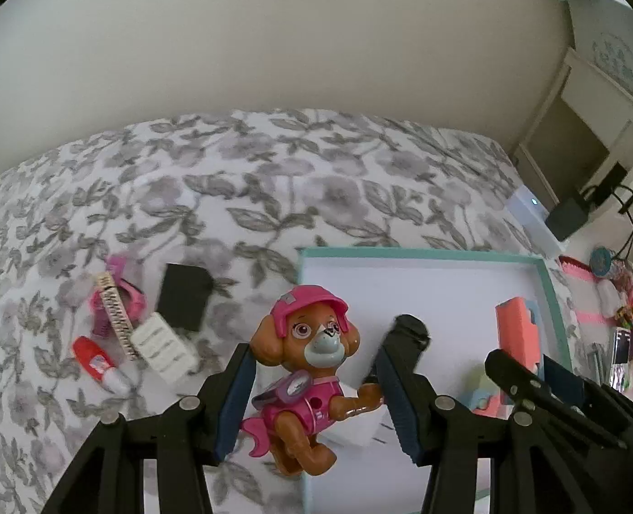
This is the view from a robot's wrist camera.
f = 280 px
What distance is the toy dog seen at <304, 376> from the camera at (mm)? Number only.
95
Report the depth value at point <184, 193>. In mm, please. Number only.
288
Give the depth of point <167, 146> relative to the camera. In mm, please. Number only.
345
